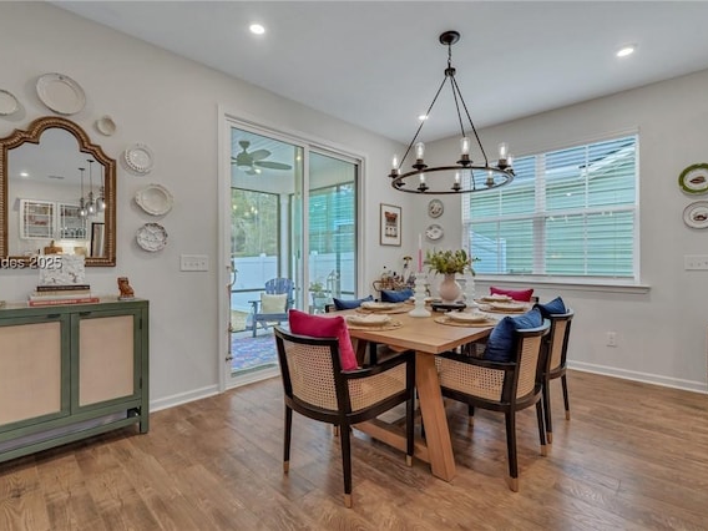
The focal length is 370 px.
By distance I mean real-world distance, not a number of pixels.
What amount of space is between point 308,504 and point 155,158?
258 cm

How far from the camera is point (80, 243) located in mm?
2503

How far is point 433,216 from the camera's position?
5.04m

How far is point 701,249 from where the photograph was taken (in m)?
3.10

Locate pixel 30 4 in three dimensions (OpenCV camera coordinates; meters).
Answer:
(-2.02, -1.63, 2.35)

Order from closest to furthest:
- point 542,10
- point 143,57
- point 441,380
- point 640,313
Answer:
1. point 441,380
2. point 542,10
3. point 143,57
4. point 640,313

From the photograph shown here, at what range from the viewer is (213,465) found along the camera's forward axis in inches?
81.5

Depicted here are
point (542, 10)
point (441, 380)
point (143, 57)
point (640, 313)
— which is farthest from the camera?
point (640, 313)

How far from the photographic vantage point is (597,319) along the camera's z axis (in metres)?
3.67

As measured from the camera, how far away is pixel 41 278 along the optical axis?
7.54 feet

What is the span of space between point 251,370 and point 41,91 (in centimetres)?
262

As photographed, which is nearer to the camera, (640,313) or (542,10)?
(542,10)

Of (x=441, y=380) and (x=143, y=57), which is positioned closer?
(x=441, y=380)

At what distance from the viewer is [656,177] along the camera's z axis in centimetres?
332

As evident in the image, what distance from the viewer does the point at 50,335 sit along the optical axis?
212 centimetres

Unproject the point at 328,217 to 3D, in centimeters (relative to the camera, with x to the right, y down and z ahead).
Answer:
(-30, -57, 435)

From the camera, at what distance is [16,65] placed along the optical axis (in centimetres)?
230

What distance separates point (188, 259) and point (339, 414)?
6.46 feet

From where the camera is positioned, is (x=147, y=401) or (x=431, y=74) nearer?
(x=147, y=401)

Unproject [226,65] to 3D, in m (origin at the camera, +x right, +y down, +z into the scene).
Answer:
(-1.07, -1.68, 3.11)

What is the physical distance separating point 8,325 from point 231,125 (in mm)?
2182

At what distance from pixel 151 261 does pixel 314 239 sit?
1.75 metres

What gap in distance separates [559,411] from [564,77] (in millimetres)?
2847
